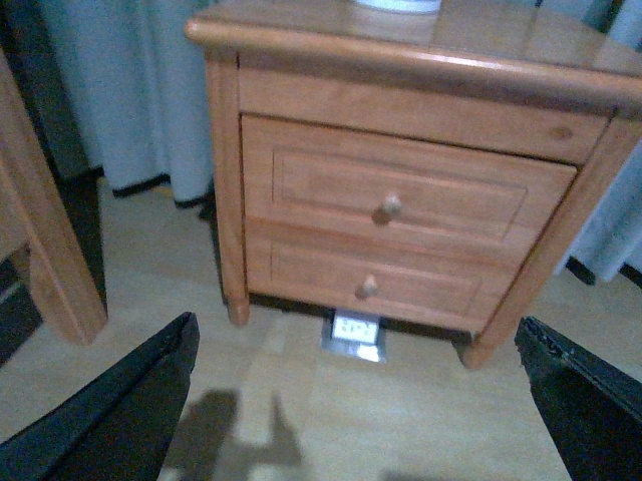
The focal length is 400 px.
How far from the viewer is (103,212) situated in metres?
0.924

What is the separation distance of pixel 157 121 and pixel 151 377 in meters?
0.918

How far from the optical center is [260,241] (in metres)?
0.554

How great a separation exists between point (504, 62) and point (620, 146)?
0.493 feet

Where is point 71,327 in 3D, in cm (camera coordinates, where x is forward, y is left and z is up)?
(63.1, 39.6, -12.9)

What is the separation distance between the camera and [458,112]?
39.6cm

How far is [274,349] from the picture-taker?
0.686m

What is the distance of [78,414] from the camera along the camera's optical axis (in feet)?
0.217

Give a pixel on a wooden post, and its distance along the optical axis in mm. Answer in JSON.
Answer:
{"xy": [50, 251], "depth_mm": 538}

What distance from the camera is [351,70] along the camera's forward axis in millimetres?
392

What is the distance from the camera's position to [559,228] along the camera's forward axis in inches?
17.72

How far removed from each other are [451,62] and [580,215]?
228mm

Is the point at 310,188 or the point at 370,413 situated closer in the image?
the point at 310,188

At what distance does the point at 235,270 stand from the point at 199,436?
24.2 centimetres

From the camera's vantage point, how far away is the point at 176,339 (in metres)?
0.088

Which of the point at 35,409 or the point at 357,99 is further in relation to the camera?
the point at 35,409

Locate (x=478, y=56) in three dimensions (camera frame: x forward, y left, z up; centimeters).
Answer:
(36.4, -14.5, 17.4)

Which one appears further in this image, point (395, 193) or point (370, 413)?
point (370, 413)
